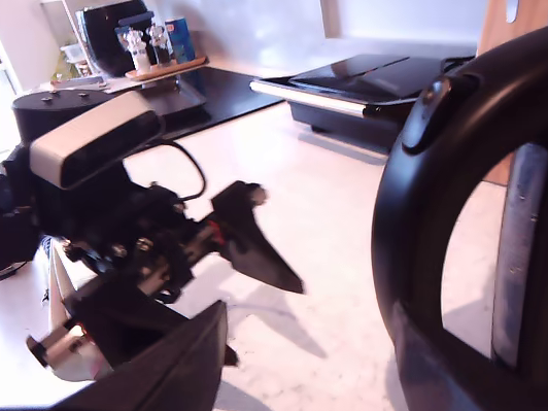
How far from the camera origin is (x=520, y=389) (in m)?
0.08

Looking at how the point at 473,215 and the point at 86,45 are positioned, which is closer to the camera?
the point at 473,215

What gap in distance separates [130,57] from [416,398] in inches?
53.62

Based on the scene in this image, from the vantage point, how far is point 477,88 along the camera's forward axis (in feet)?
0.57

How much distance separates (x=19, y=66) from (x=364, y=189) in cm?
146.3

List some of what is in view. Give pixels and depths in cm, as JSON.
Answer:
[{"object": "counter", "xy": [306, 173], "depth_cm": 68.6}, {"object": "handle", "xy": [430, 226], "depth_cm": 18.2}]

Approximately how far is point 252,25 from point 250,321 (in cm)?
81.9

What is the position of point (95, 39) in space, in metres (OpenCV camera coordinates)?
(-0.476, -0.444, 1.300)

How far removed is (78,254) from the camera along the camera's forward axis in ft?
1.02

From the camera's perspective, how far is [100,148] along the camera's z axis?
0.829 ft

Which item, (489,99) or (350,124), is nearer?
(489,99)

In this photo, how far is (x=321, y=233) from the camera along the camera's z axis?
529 mm

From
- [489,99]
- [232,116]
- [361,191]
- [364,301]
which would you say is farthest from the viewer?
[232,116]

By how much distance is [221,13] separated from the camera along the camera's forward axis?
1137mm

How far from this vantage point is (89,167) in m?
0.25

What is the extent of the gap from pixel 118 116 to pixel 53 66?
1.64 m

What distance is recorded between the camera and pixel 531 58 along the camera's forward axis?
16.9 cm

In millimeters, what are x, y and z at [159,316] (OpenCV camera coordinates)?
(-61, 59, 253)
